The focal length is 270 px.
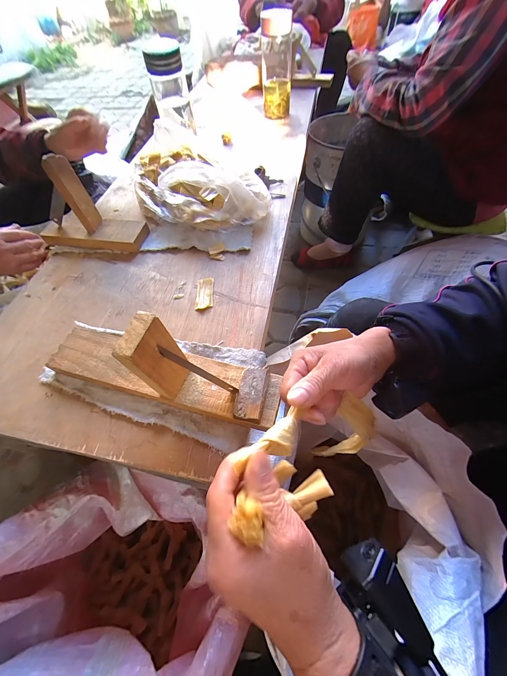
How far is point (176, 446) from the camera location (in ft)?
0.92

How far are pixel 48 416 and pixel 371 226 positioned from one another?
1.25 m

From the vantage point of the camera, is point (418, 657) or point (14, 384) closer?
point (418, 657)

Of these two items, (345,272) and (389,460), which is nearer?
(389,460)

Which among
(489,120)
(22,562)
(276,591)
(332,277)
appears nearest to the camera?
(276,591)

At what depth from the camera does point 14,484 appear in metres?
0.69

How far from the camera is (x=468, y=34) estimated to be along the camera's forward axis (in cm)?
56.5

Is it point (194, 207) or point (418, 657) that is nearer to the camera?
point (418, 657)

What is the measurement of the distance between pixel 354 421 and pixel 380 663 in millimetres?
167

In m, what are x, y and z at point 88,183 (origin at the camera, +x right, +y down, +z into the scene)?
(-0.634, -0.594, 1.035)

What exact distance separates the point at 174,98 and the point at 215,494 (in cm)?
71.9

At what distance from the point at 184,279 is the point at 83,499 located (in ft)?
1.06

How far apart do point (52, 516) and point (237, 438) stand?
0.847ft

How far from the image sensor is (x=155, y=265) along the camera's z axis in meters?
0.44

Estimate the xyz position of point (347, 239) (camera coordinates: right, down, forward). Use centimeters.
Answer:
(32.7, -34.3, 94.1)

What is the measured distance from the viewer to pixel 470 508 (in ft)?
1.08

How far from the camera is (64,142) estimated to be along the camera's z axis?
1.570 feet

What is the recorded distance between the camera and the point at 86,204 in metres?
0.43

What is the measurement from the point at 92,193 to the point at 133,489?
3.745 feet

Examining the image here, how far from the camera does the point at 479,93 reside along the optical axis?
2.013ft

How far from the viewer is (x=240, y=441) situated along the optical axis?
278 mm

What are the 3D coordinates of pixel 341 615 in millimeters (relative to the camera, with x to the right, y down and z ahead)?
(55, 172, 167)

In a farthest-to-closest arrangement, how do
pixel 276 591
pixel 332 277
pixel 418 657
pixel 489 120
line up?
1. pixel 332 277
2. pixel 489 120
3. pixel 418 657
4. pixel 276 591
